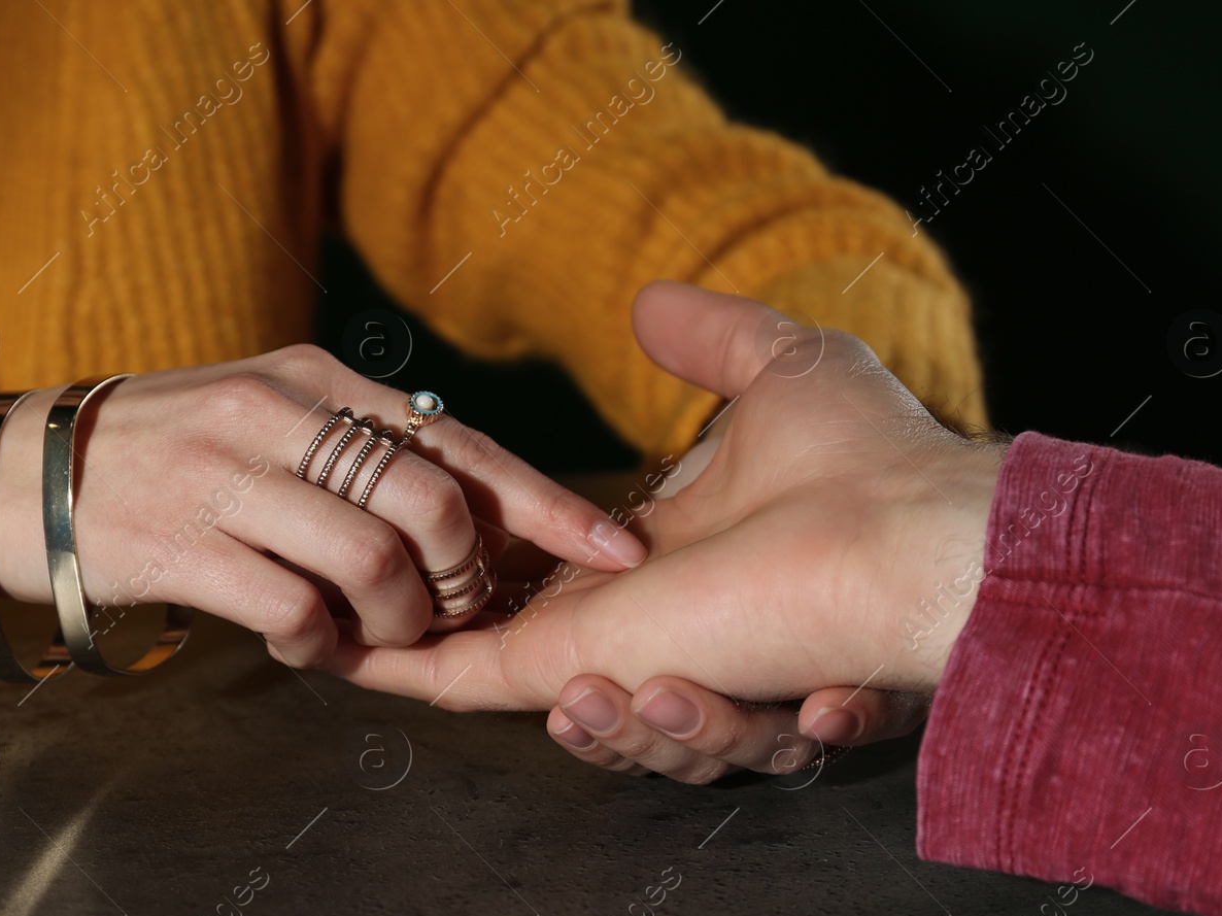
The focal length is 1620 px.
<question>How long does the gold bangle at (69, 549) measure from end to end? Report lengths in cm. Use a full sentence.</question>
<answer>Judging from the image, the gold bangle at (69, 549) is about 6.3 centimeters long.</answer>
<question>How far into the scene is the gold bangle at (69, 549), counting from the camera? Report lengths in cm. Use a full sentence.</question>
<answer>The range from the camera to the gold bangle at (69, 549) is 35.3 centimeters.</answer>
